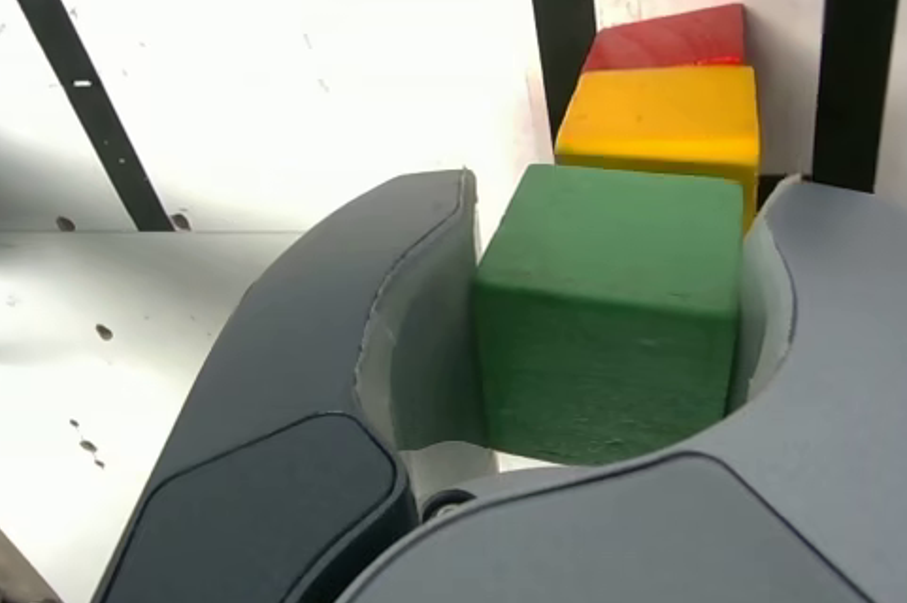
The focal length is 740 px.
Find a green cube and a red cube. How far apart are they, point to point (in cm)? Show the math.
Green cube: at (611, 306), depth ≈ 10.3 cm
Red cube: at (672, 38), depth ≈ 19.4 cm
Offset in the image plane ≈ 7.1 cm
Depth offset = 19.4 - 10.3 = 9.1 cm
Total distance = √(offset in the image plane² + depth offset²) = √(7.1² + 9.1²) = 11.5 cm
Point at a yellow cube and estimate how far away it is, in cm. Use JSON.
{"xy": [662, 117], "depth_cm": 15.8}
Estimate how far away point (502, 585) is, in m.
0.054
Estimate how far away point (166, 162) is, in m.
0.293
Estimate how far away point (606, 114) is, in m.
0.165
